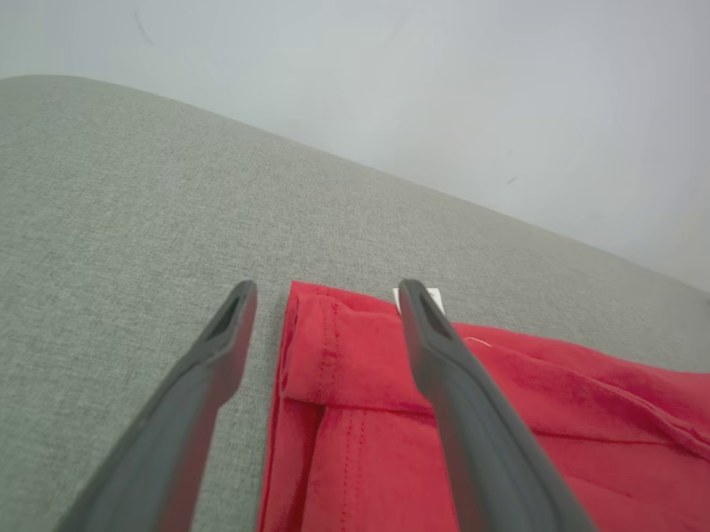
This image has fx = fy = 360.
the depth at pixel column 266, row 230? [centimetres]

21.2 cm

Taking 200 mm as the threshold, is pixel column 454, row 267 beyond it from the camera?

yes

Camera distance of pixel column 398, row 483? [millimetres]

127 mm

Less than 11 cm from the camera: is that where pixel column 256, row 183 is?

no

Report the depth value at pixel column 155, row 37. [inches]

16.5 in

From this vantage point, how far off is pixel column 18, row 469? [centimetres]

9.6 cm

